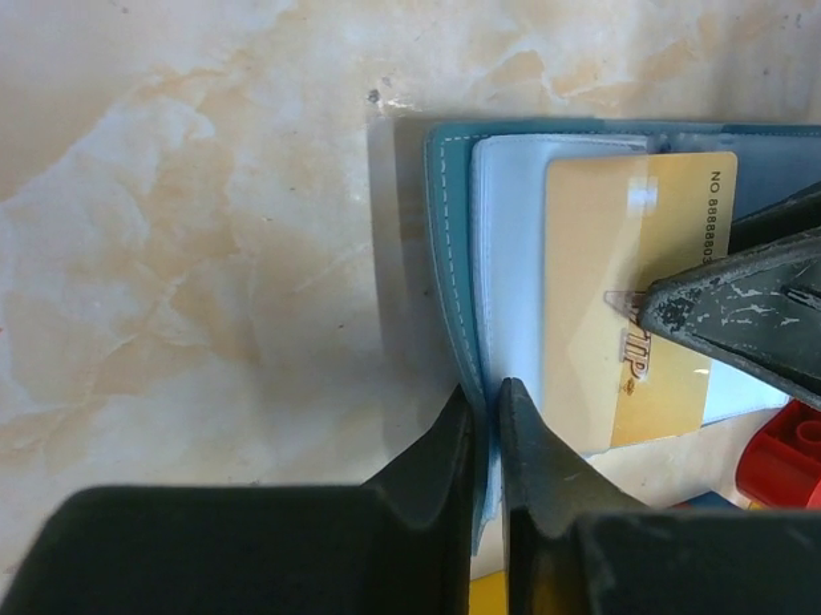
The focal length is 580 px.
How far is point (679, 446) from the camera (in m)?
0.219
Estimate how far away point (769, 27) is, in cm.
17.2
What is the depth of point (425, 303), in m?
0.139
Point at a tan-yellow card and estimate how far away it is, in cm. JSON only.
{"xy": [639, 209], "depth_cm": 14.9}
